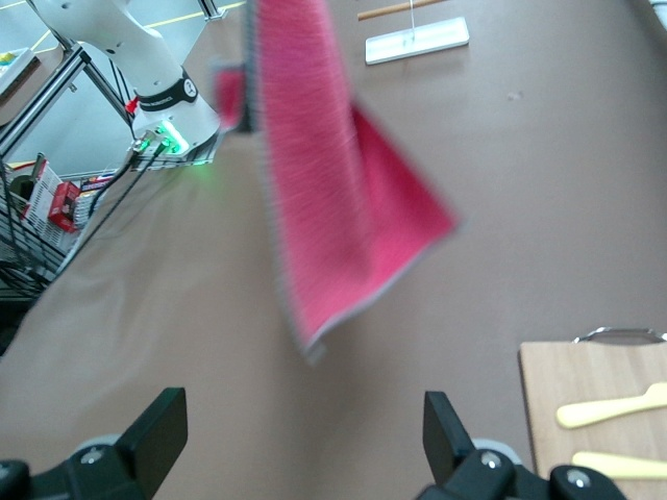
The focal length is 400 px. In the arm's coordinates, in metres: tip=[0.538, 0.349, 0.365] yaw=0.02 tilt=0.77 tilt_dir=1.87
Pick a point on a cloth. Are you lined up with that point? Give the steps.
Cloth: at (334, 208)
Where the gripper would land if lowered straight down: (409, 485)
Offset right in the picture: about 0.007 m, ignoring height (the point only appears left of the landing spot because of the viewpoint)
Offset up in the picture: about 0.114 m
Picture right, in the arm's axes = (cos(yaw), sin(yaw)) = (cos(0.02), sin(0.02)) = (1.000, 0.020)
Picture up, in the arm's axes = (-sin(yaw), cos(yaw)) = (-0.020, 1.000)
Move = offset right * picture right + offset up * picture up = 0.007 * (1.000, 0.020) + 0.114 * (-0.020, 1.000) = (0.005, 0.114) m
Target = tip + move = (0.538, 0.349) + (0.005, 0.114) = (0.543, 0.463) m
Length of the move = sqrt(0.005^2 + 0.114^2) = 0.114 m
Lined up (within 0.02 m)? 0.114 >= 0.02, so no
